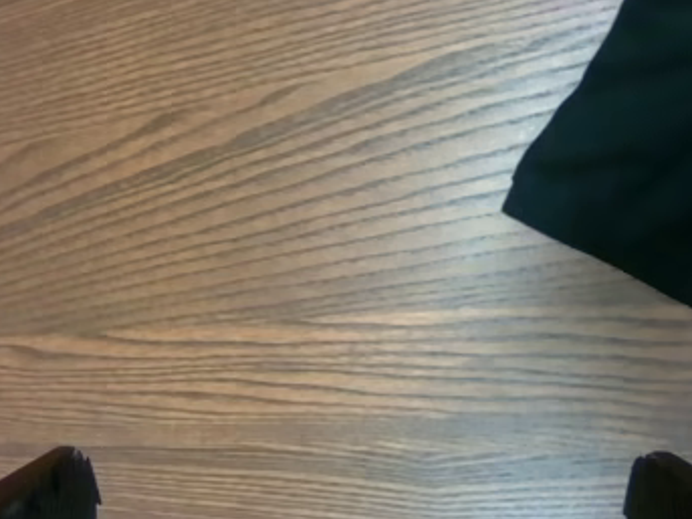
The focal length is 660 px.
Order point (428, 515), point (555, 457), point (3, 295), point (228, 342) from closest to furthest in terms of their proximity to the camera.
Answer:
point (555, 457)
point (428, 515)
point (228, 342)
point (3, 295)

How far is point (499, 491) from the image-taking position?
0.323m

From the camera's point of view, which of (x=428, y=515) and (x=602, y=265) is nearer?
(x=602, y=265)

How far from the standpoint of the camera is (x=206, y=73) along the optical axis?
0.346 metres

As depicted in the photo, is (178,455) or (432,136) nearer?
(432,136)

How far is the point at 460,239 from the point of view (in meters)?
0.309

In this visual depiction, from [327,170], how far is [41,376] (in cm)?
24.2

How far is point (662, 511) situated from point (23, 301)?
41.8 centimetres

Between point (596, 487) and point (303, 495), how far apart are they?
155 mm

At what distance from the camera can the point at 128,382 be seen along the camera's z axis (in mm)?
399

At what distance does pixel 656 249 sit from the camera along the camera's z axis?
0.268 meters

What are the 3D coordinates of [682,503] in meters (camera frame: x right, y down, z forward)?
(0.041, 0.030, 0.079)

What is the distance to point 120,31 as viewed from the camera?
36.2cm

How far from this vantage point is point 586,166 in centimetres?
27.3

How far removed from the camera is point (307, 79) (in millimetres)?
325

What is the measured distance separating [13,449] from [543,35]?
41.8cm

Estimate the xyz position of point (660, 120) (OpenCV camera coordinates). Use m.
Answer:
(0.127, -0.056, 0.259)

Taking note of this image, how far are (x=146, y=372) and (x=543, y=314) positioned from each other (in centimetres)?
23.3

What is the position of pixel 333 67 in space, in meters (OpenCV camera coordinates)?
(-0.006, -0.094, 0.319)

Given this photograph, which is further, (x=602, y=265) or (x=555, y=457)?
(x=555, y=457)

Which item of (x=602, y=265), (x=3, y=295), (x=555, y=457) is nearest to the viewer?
(x=602, y=265)

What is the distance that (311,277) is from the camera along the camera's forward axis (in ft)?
1.123

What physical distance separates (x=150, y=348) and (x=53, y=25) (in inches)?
7.72
